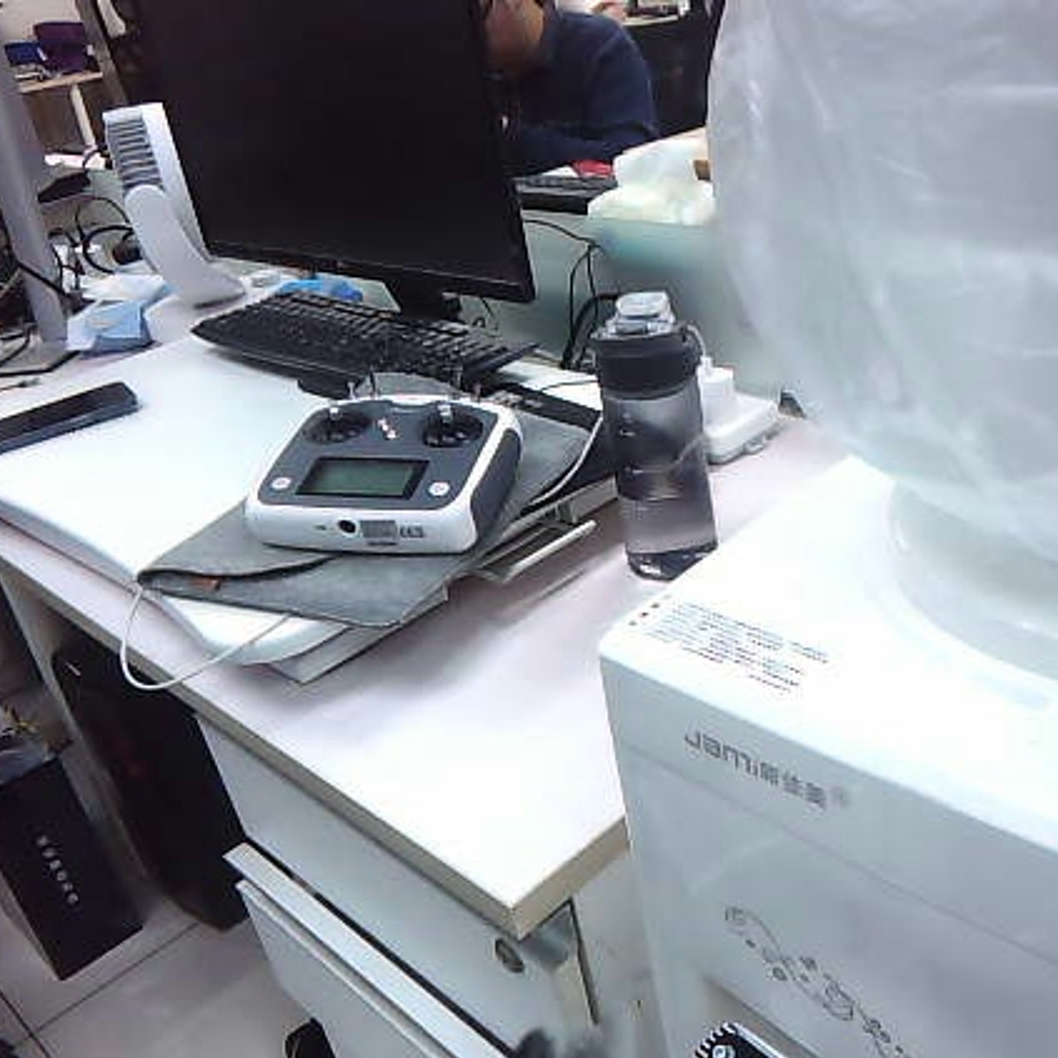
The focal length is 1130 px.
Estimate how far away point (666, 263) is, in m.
1.131
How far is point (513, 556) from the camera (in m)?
0.856
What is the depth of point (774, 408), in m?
1.054
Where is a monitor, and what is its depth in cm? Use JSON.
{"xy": [331, 123], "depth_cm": 107.5}
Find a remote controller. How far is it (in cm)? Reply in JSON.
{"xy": [383, 473], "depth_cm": 79.8}
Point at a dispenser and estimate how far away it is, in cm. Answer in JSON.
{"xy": [969, 754], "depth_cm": 33.1}
